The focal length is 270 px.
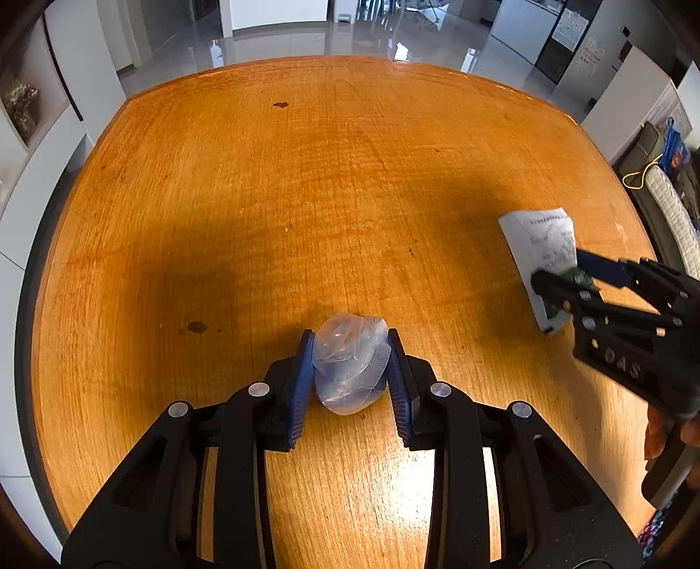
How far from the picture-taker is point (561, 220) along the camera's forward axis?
15.7cm

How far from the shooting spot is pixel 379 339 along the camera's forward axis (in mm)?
100

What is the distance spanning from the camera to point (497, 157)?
0.21m

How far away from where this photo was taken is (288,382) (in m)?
0.08

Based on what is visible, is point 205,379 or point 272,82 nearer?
point 205,379

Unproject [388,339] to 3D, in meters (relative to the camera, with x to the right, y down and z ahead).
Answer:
(0.015, 0.023, 0.105)

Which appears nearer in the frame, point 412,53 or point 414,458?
point 414,458

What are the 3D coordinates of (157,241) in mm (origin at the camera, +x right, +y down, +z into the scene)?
(-126, -26, 141)

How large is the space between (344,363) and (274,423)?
36 millimetres

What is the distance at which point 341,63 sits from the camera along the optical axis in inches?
9.94

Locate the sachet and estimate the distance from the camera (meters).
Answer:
[542,244], 0.152 meters

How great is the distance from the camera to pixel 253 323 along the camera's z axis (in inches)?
5.15

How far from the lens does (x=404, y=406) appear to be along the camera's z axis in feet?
0.24

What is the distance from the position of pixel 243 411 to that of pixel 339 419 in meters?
0.07

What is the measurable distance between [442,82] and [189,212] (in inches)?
12.96

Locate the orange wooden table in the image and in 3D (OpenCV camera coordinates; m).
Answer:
(306, 197), at (-0.028, -0.053, 0.164)

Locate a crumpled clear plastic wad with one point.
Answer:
(350, 363)

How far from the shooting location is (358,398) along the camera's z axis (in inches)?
3.64

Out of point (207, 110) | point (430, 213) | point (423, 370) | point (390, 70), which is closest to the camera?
point (423, 370)

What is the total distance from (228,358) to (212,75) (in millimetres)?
330
